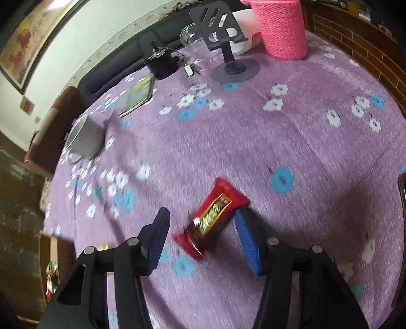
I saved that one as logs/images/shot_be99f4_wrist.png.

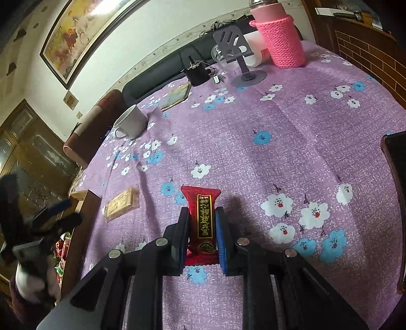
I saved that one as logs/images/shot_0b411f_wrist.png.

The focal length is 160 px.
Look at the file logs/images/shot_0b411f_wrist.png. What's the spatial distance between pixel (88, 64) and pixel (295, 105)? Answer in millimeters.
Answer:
Around 2293 millimetres.
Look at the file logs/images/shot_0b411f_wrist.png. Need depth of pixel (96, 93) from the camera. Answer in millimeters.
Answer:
Around 1605 millimetres.
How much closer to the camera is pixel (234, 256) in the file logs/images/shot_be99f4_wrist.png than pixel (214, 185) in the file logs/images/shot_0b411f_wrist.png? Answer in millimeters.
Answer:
58 millimetres.
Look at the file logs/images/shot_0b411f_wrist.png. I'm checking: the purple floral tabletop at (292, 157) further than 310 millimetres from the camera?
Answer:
No.
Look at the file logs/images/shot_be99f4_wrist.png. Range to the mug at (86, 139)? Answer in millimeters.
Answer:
Around 231 millimetres.
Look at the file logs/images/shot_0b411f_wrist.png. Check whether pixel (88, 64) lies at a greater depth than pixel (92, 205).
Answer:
Yes.
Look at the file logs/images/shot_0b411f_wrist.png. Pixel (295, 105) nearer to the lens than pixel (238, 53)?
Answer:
Yes.
